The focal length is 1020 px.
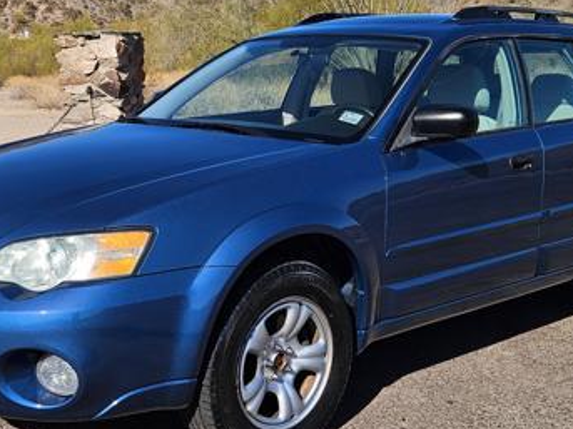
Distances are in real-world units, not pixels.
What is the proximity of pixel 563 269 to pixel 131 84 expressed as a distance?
13.3 metres

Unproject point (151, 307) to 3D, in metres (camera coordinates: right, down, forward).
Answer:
(-0.46, 0.31, 3.44)

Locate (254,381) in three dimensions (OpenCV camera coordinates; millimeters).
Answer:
(-120, 628, 3862)

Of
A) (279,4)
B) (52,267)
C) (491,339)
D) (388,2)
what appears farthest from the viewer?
(279,4)

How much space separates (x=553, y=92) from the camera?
5350mm

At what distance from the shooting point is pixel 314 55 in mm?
5110

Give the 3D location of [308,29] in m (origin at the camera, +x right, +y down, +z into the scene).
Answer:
(0.11, -0.98, 5.40)

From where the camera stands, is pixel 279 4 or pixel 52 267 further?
pixel 279 4

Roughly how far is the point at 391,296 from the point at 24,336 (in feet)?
5.36

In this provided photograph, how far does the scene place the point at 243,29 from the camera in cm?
2750

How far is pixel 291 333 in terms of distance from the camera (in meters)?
3.95

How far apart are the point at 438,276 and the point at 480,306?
47 cm

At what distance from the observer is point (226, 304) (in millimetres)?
3700

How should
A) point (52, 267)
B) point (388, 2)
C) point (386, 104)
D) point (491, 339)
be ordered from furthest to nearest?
point (388, 2)
point (491, 339)
point (386, 104)
point (52, 267)

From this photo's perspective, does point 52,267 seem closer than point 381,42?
Yes

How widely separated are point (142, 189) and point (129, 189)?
0.16ft

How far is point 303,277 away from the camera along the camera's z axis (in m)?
3.88

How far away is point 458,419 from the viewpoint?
4.40m

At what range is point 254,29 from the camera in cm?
2654

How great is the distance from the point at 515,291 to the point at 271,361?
5.39 feet

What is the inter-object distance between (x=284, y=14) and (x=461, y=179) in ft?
67.1

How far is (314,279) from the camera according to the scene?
393cm

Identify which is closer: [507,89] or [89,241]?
[89,241]
